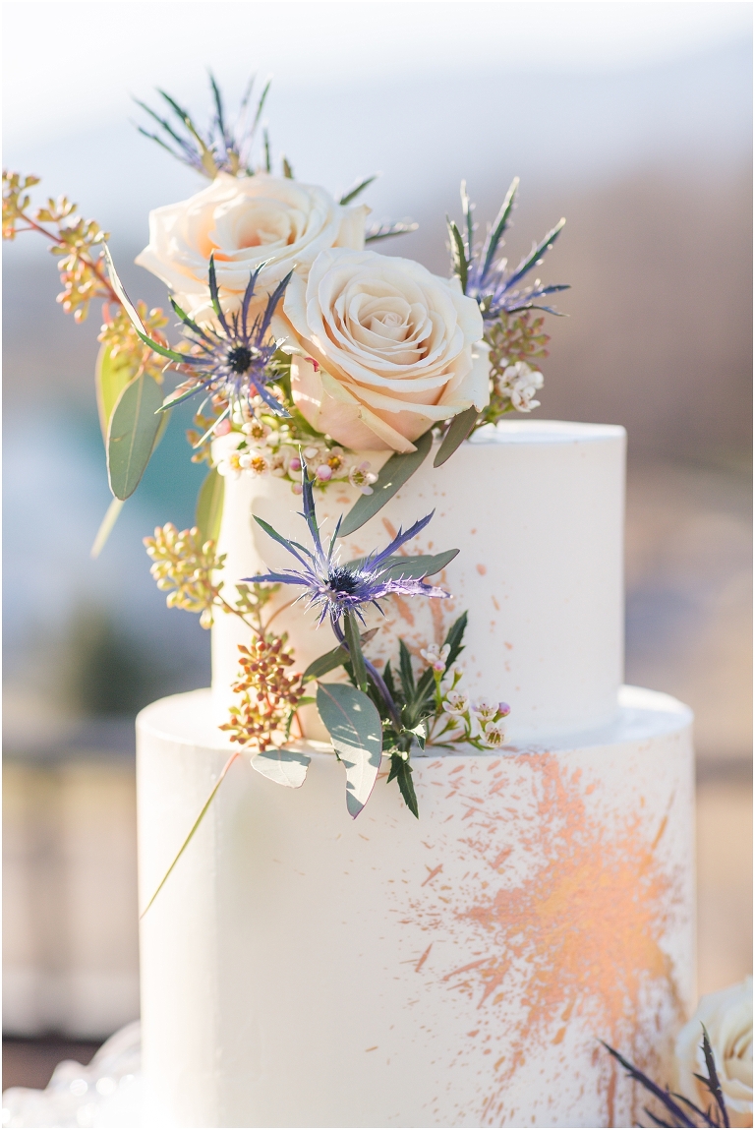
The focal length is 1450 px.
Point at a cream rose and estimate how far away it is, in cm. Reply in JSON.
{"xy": [246, 236], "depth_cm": 51.9}
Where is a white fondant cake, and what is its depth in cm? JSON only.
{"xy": [493, 576], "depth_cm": 53.5}
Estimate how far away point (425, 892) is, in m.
0.520
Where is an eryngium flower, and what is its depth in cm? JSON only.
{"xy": [345, 577], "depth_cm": 46.9}
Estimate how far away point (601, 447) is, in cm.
55.8
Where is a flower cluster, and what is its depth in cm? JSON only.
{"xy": [288, 455], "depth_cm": 51.7}
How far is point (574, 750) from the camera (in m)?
0.537
